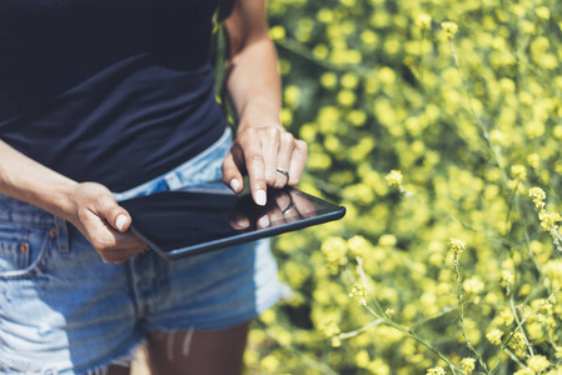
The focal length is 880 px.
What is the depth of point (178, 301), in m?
1.127
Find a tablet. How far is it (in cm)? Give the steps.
Position in the image: (222, 218)
Edge pixels: (132, 225), (344, 210)
Size in pixels = √((344 - 132)² + (225 - 210)²) = 213 px
True size ≈ 23.6 cm
Distance from the camera = focal length × true size / size in pixels = 880 × 23.6 / 213 = 97.5 cm
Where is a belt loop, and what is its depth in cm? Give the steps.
Position in the image: (61, 234)
Edge pixels: (59, 218), (64, 251)
Size in pixels = √((64 - 59)² + (251 - 218)²) = 33 px
True size ≈ 4.0 cm
Distance from the camera = focal length × true size / size in pixels = 880 × 4.0 / 33 = 106.7 cm
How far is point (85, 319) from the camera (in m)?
1.074
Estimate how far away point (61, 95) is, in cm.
100.5
